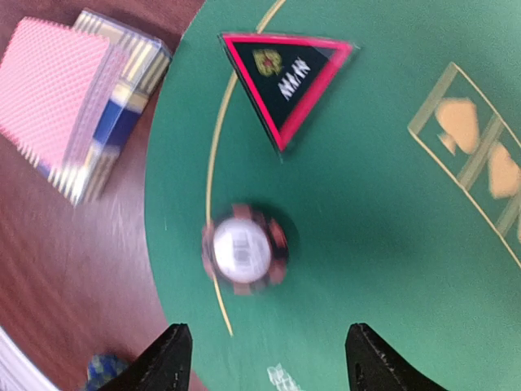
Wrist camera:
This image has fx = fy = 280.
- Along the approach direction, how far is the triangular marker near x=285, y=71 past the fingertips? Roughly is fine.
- about 6 cm
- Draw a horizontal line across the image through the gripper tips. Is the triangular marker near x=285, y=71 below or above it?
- above
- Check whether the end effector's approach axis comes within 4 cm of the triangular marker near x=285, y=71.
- no
